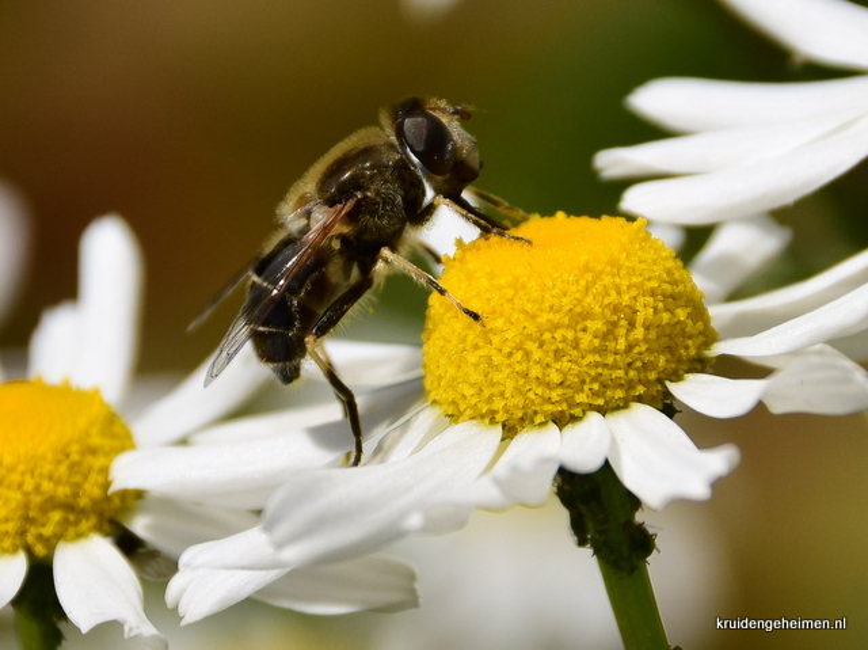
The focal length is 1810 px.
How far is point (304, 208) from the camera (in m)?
0.062
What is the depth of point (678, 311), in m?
0.055
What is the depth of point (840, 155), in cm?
5.9
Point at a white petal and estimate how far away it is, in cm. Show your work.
Pixel: (252, 455)
Opposite edges: (114, 487), (415, 400)
Span in the image = √((415 - 114)² + (487 - 400)²) = 313 px
Actual span ≈ 1.0 cm
Depth = focal length × actual span / span in the image = 1810 × 1.0 / 313 = 5.8 cm
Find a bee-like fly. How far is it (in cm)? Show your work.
Pixel: (354, 236)
Opposite edges: (208, 383), (460, 106)
Span in the image = √((460 - 208)² + (383 - 106)²) = 374 px
Actual span ≈ 1.3 cm
Depth = focal length × actual span / span in the image = 1810 × 1.3 / 374 = 6.3 cm
